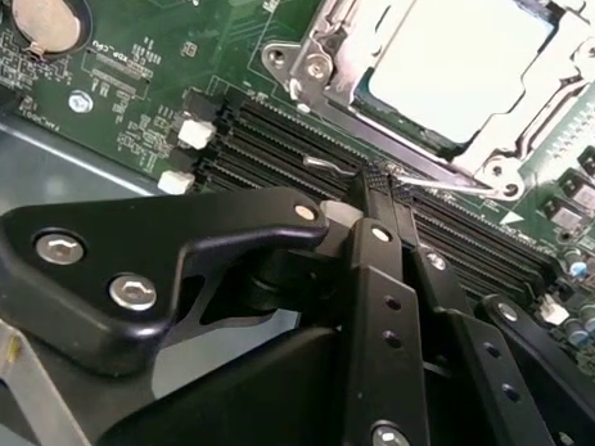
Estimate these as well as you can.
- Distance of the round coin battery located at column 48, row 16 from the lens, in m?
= 0.159
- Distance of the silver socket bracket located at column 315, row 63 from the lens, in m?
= 0.158
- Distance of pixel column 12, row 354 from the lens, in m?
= 0.075
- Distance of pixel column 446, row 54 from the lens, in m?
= 0.149
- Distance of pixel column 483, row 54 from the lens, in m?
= 0.149
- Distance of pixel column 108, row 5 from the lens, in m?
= 0.162
